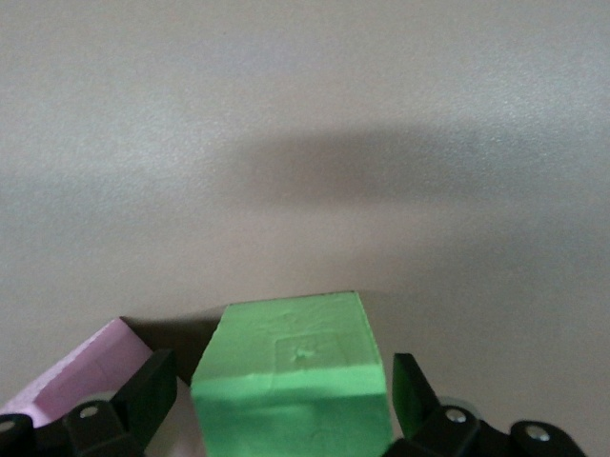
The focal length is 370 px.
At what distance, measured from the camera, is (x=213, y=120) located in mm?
153

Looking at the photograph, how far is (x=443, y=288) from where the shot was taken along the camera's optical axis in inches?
6.73

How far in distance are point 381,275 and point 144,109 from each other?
0.12 meters

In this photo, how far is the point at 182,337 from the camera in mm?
172

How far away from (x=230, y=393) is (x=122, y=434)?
31 mm

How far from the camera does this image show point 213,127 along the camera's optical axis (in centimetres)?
15.4

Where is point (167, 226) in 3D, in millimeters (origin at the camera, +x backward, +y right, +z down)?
(-162, -62, -3)

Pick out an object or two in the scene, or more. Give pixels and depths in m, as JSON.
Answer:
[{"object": "green block", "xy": [296, 371], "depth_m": 0.112}]

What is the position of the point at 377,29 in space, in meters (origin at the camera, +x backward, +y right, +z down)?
(-0.148, 0.028, -0.082)

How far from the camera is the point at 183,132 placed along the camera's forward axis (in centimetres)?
15.4

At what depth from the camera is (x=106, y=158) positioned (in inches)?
6.11

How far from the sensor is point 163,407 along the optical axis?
5.45 inches

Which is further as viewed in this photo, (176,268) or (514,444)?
(176,268)

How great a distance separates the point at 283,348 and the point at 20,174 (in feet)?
0.44

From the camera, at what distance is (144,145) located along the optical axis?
15.5 centimetres

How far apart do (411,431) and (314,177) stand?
4.03 inches

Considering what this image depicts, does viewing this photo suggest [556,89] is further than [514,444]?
Yes

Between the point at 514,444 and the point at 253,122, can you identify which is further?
the point at 253,122
